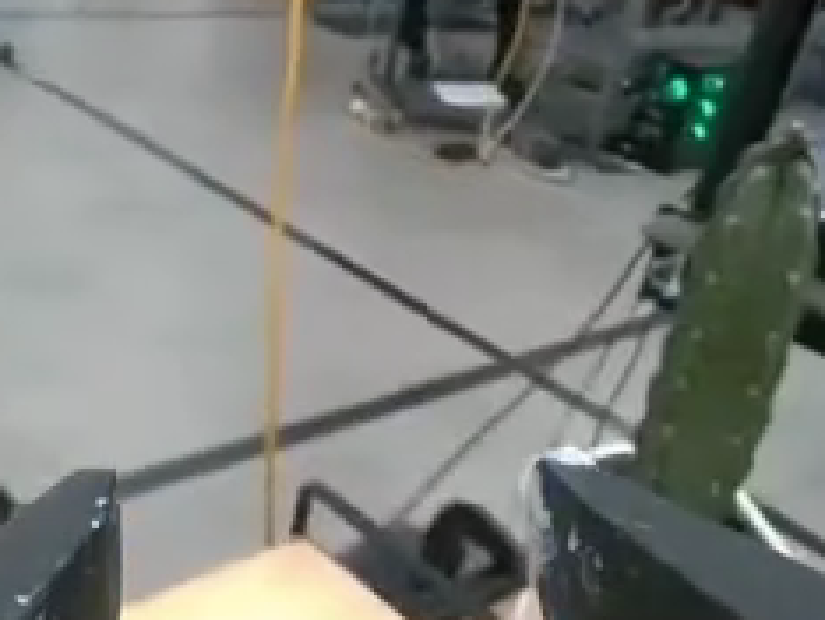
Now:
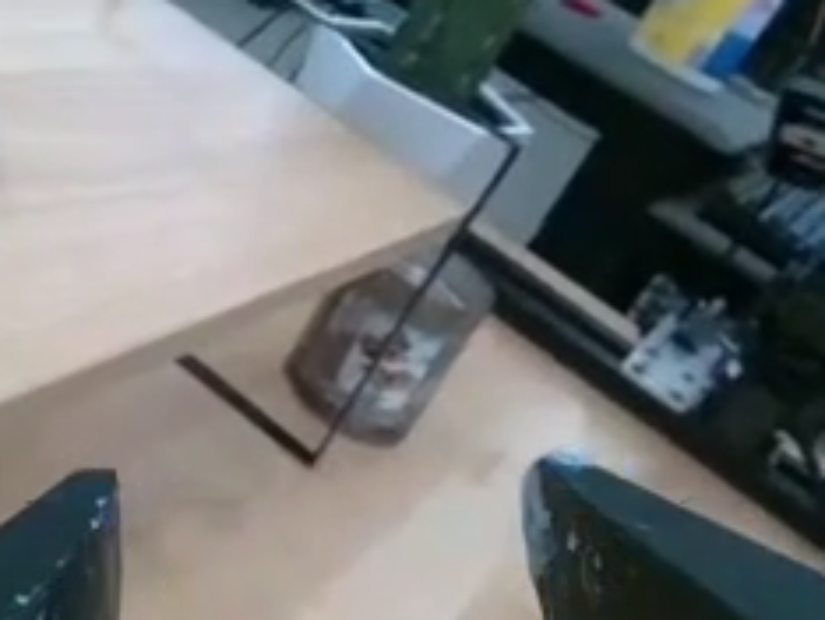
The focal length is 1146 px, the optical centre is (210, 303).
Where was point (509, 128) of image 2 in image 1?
hidden
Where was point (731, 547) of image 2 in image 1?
on the gripper
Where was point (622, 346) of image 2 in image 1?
out of view
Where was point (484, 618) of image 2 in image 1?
out of view
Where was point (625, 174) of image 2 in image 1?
out of view
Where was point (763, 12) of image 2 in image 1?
out of view
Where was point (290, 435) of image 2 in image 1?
out of view
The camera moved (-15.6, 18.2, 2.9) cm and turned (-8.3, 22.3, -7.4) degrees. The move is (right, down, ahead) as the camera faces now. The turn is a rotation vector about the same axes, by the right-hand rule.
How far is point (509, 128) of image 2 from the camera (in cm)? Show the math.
Same point in image 1: hidden, so can't triangulate
Depth by eye ≈ 69.4 cm
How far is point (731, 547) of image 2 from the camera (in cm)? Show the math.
Same point in image 1: it moves with the camera, so can't triangulate
Depth by eye ≈ 8.4 cm
